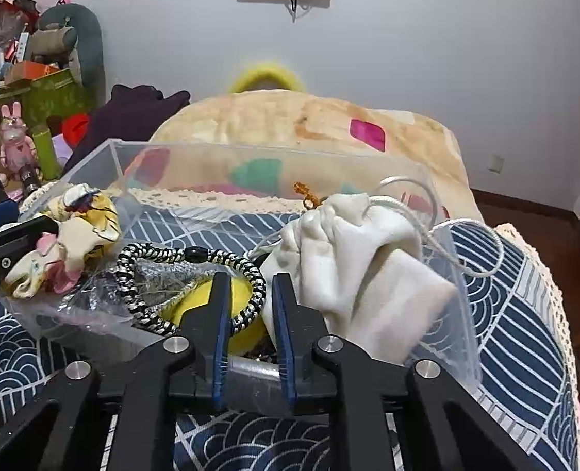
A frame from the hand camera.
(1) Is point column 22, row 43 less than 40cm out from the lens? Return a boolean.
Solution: False
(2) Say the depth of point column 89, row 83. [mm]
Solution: Around 1250mm
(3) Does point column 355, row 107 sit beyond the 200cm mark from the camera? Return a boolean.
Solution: False
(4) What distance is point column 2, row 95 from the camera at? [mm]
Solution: Around 957mm
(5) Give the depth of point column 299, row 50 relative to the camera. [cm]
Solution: Around 126.1cm
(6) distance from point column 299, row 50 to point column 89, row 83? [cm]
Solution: Around 106.9cm
